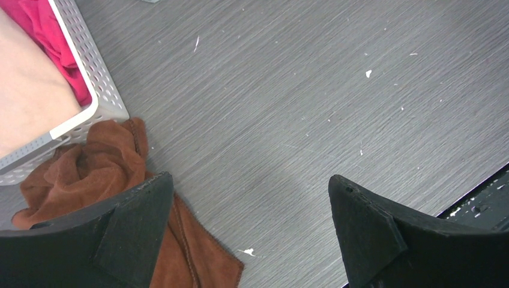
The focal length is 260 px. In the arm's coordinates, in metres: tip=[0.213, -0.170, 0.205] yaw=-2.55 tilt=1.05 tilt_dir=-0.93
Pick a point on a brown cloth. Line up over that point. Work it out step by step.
Brown cloth: at (90, 171)
Going straight down, the gripper lands at: (264, 185)
Error right in the picture ≈ -0.208 m
Error up in the picture ≈ 0.015 m
Picture right, in the arm's axes = (cos(yaw), sin(yaw)) = (cos(-2.55), sin(-2.55)) = (-0.830, -0.558)
Picture up, in the arm's axes = (-sin(yaw), cos(yaw)) = (0.558, -0.830)
Move = error right · picture right + error up · picture up = -0.208 · (-0.830, -0.558) + 0.015 · (0.558, -0.830) = (0.181, 0.104) m
Target = tip + move = (0.213, -0.170) + (0.181, 0.104) = (0.394, -0.066) m
Distance to move = √(0.181² + 0.104²) = 0.209 m
Lined up before the move (within 0.02 m)? 0.209 ≥ 0.02, so no
